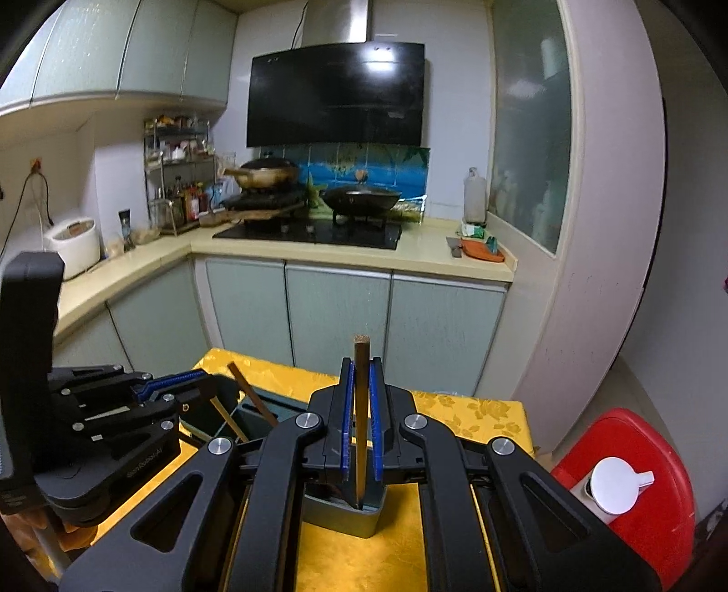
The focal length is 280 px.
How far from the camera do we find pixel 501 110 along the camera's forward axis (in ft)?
2.94

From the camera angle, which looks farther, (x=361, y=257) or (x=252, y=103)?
(x=252, y=103)

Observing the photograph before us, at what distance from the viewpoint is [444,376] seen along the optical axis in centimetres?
101.2

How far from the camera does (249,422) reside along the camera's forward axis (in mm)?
241

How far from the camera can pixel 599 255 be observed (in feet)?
1.51

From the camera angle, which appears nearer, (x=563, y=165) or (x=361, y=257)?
(x=563, y=165)

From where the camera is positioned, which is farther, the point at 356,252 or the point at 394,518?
the point at 356,252

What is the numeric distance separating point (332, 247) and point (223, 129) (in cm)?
111.0

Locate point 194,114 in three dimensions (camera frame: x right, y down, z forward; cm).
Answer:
(-87.8, -97.1, 104.4)

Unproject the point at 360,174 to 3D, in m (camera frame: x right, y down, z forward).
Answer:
(-0.003, -0.486, 1.017)

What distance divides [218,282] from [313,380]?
735 millimetres

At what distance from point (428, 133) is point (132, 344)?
4.887ft

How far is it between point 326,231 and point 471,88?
0.99 meters

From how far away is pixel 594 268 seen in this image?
47.6 centimetres

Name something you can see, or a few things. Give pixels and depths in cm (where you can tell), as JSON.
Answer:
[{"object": "red stool", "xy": [661, 520]}, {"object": "white cylinder", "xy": [614, 487]}, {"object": "rice cooker", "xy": [75, 243]}, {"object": "holder", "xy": [359, 514], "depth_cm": 19.8}]

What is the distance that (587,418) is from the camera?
663mm

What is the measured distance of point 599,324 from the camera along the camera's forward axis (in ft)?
1.72

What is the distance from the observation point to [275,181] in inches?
39.99
